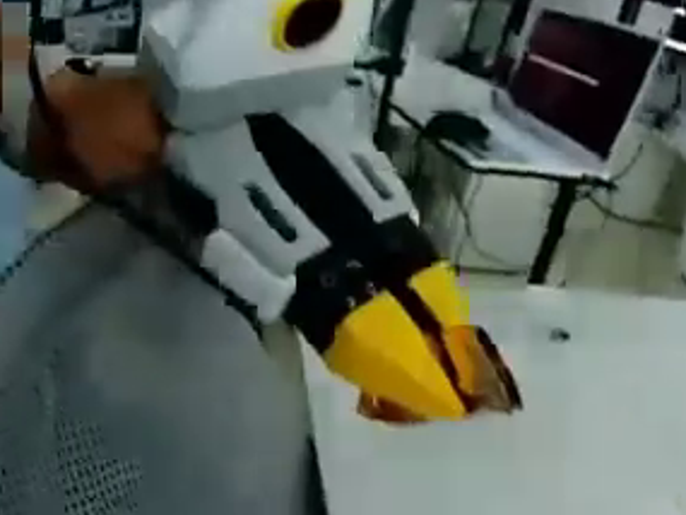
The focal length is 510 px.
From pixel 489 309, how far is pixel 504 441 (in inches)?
8.16

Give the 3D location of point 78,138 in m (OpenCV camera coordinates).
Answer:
(-0.109, -0.052, 0.183)

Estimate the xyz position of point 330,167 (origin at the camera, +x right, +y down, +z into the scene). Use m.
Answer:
(-0.005, -0.033, 0.186)

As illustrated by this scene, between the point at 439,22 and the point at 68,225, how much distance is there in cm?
567.2

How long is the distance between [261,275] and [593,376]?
0.432 metres

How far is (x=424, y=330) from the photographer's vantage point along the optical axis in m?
0.167

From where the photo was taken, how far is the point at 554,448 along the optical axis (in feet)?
1.207

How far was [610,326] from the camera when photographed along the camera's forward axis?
562mm

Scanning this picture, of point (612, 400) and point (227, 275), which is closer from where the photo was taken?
point (227, 275)

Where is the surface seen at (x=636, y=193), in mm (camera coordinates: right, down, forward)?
(2113, -561, 3321)

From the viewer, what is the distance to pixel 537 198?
2.001m

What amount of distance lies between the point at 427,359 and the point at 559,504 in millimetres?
255

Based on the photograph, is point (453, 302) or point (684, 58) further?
point (684, 58)

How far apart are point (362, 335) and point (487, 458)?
267 millimetres

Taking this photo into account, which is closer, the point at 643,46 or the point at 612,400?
the point at 612,400

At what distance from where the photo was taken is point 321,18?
0.491ft

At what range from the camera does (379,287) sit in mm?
175

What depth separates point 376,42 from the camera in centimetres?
143.0

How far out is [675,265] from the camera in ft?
9.237

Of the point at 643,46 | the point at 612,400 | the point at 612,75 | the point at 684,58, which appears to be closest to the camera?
the point at 612,400

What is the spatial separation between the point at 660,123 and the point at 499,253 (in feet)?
7.616

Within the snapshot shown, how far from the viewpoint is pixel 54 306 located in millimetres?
172

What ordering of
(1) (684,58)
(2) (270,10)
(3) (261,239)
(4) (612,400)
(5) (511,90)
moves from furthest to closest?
1. (1) (684,58)
2. (5) (511,90)
3. (4) (612,400)
4. (3) (261,239)
5. (2) (270,10)
